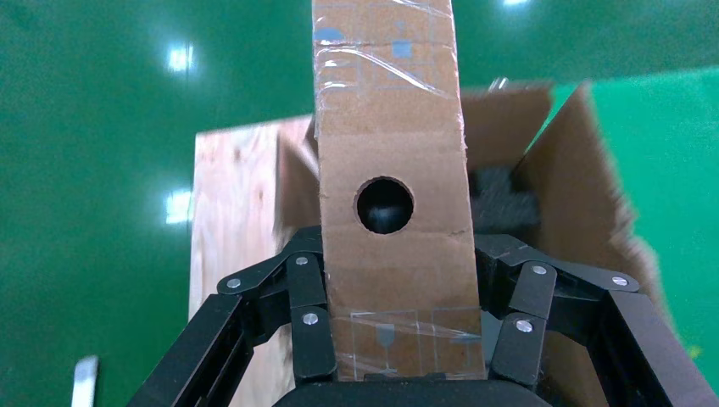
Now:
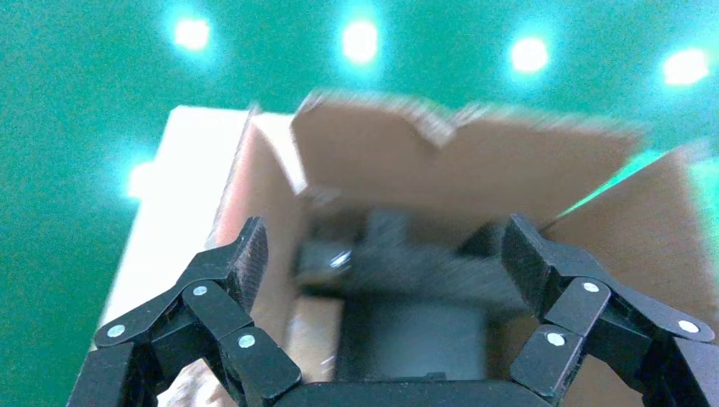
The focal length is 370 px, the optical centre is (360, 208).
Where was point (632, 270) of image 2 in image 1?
[575, 178]
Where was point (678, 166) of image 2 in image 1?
[585, 98]
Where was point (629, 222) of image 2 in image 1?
[568, 144]
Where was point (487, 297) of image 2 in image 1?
[484, 224]
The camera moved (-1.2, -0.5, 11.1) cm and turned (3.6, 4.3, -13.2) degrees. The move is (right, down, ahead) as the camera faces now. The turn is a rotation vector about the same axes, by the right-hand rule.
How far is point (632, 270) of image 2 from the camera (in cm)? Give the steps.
Match in image 1: (575, 178)
Lens distortion: small
With the camera's turn undone = (575, 178) rotated by (-3.6, -4.3, 13.2) degrees = (538, 247)
Shift in x = 538 - 632 = -94 px
Pixels from centre = 538 - 360 = 178 px
Depth = (focal length * move right - pixels from centre * move ahead) / shift = (370 * (-1.2) - 178 * 11.1) / (-94) = (-444 - 1975.8) / (-94) = -2419.8 / (-94) = 25.7 cm
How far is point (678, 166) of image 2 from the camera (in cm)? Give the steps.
Match in image 1: (585, 98)
Lens distortion: small
With the camera's turn undone = (585, 98) rotated by (-3.6, -4.3, 13.2) degrees = (562, 175)
Shift in x = 562 - 678 = -116 px
Pixels from centre = 562 - 360 = 202 px
Depth = (focal length * move right - pixels from centre * move ahead) / shift = (370 * (-1.2) - 202 * 11.1) / (-116) = (-444 - 2242.2) / (-116) = -2686.2 / (-116) = 23.2 cm
